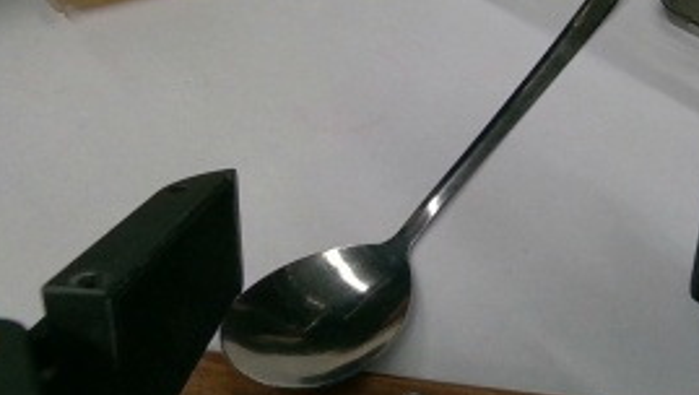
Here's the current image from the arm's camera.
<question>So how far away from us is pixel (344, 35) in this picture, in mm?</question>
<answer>The depth is 208 millimetres.</answer>
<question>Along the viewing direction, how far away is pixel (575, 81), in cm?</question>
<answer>Close to 17.6 centimetres.</answer>
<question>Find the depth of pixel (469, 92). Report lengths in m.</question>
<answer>It's roughly 0.181 metres from the lens.</answer>
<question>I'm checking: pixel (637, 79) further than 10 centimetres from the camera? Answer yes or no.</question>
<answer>Yes</answer>
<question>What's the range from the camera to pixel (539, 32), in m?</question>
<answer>The depth is 0.192 metres.</answer>
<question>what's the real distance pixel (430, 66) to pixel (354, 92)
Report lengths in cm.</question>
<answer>Somewhere around 2.8 centimetres.</answer>
